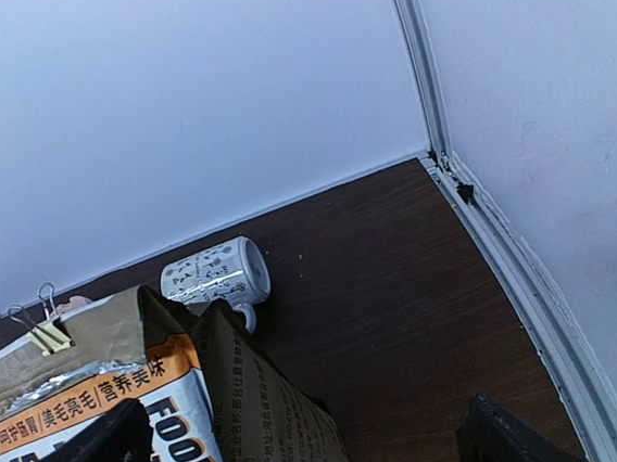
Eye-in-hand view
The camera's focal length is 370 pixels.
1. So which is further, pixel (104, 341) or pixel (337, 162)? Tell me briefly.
Pixel (337, 162), it's more distant.
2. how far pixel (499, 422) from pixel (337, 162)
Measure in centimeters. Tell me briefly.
I get 55.5 centimetres.
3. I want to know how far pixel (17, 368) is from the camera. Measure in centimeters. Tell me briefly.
Looks like 14.6 centimetres.
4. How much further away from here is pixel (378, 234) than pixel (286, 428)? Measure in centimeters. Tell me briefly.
26.7 centimetres, approximately.
